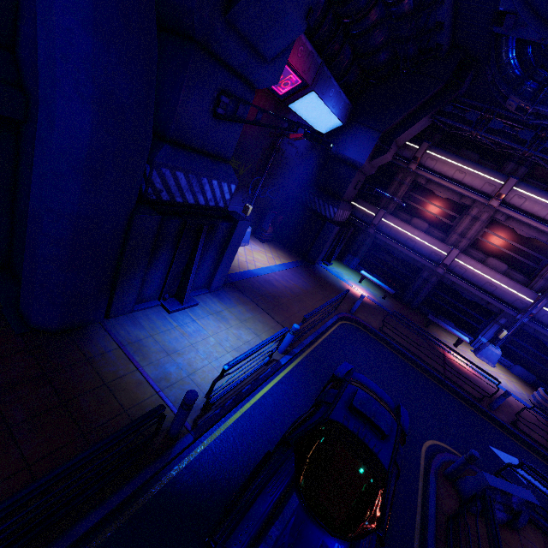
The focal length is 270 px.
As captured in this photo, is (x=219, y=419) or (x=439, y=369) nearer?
(x=219, y=419)

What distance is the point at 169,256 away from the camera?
23.6 ft

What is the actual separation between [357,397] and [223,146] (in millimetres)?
6941

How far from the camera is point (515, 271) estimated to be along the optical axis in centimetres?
1644

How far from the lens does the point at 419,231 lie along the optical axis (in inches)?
703

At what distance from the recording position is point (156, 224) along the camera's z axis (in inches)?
239

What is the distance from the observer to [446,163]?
54.0 feet

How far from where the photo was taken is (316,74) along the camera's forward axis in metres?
11.4

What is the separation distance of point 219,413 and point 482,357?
17.2 meters

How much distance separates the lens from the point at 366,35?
11.2 m

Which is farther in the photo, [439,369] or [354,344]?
[439,369]

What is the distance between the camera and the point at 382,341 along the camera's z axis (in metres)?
12.9

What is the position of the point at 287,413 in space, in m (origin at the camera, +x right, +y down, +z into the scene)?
(0.33, 3.48, 6.82)

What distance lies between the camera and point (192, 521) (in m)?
4.25

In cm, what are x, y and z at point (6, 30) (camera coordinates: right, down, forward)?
(-468, -426, 479)

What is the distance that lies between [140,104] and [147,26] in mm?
1156

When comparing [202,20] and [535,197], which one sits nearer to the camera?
[202,20]

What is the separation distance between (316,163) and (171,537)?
1855cm

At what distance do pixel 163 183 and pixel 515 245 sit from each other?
64.2ft

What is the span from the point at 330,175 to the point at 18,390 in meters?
16.9

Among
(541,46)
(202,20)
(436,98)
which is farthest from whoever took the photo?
(436,98)

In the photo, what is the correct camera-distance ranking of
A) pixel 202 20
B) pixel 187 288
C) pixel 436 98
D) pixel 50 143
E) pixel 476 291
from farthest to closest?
pixel 476 291, pixel 436 98, pixel 187 288, pixel 202 20, pixel 50 143

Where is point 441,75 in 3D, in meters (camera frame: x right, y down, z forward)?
(8.17, -9.67, 13.37)
